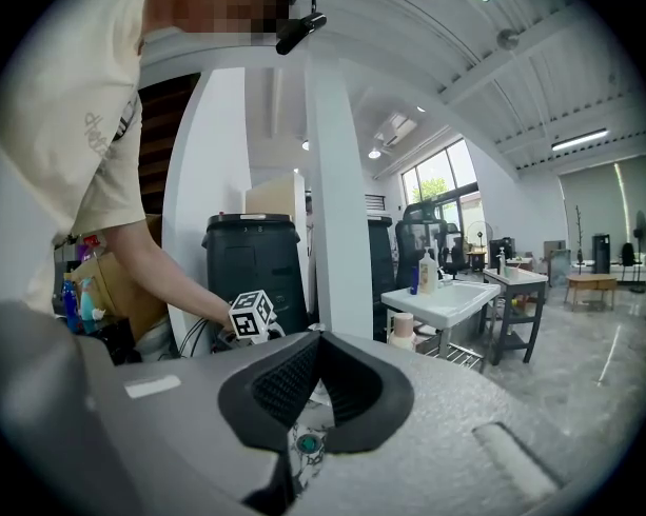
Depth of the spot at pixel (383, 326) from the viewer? 107 cm.
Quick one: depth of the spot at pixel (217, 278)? 75 cm.
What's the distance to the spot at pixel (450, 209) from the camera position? 435 cm.
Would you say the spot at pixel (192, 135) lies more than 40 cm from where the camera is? Yes.
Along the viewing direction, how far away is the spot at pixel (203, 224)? 99 cm.
